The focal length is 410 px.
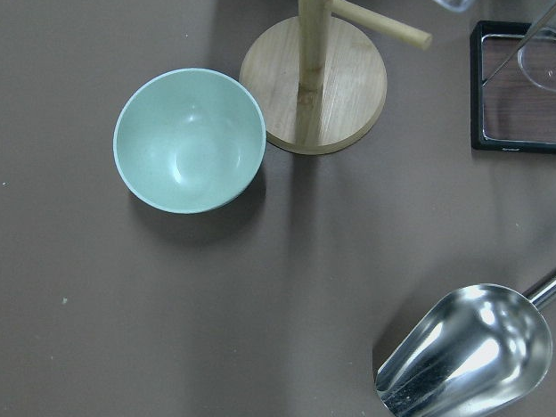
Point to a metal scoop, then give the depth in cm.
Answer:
(468,351), 34.4 cm

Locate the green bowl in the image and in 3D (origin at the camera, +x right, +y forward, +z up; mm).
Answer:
(190, 139), at (-87, 412, 69)

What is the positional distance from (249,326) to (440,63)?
32.9 centimetres

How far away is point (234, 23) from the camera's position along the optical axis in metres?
0.448

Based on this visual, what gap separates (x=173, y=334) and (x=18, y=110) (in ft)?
0.950

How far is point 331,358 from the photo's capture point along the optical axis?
37.4cm

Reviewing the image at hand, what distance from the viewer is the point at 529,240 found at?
1.270 ft

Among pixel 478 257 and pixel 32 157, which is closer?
pixel 478 257

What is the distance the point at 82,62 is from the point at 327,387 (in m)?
0.416

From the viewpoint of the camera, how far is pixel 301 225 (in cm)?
40.0

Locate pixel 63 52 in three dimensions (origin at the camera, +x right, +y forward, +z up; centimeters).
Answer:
(-23.4, 45.1, 17.1)

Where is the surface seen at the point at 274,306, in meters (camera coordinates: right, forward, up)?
(-0.003, 0.386, -0.092)

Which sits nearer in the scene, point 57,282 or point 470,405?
point 470,405

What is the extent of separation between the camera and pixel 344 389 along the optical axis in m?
0.369

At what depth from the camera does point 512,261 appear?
1.262 feet

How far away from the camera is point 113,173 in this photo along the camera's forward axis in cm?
42.0

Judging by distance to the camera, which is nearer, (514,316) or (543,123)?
(514,316)

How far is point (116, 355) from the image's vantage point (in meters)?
0.384

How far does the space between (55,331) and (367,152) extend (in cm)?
34.7
